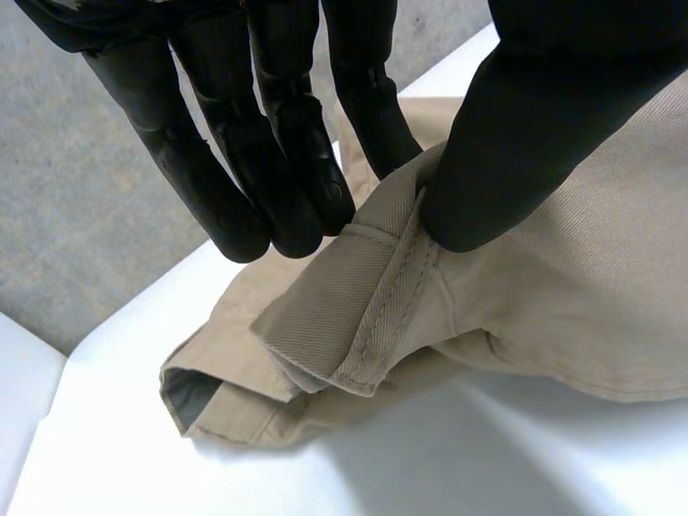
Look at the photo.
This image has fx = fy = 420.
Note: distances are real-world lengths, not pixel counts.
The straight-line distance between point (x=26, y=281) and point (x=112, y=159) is 22.8 centimetres.
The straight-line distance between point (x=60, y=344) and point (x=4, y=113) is 36.6 centimetres.
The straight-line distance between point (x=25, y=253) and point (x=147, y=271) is 16.6 centimetres.
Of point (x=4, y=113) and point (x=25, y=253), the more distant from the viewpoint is point (x=25, y=253).
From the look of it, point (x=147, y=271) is 68.8 centimetres from the camera.
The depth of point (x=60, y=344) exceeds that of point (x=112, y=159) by 9.4 centimetres.
